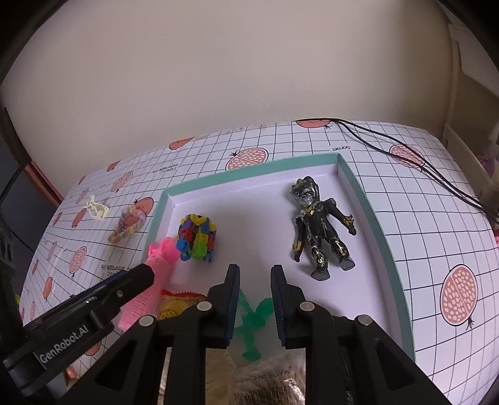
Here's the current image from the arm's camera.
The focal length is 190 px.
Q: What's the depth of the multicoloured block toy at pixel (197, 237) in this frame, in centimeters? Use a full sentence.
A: From the viewpoint of this photo, the multicoloured block toy at pixel (197, 237) is 17.2 cm away.
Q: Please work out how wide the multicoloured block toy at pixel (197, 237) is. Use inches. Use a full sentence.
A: Width-wise, the multicoloured block toy at pixel (197, 237) comes in at 1.5 in.
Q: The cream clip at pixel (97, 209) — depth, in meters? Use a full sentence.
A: From the viewpoint of this photo, the cream clip at pixel (97, 209) is 0.294 m away.
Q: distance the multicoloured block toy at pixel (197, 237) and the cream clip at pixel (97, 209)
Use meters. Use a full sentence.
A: From the multicoloured block toy at pixel (197, 237) to the cream clip at pixel (97, 209) it is 0.294 m.
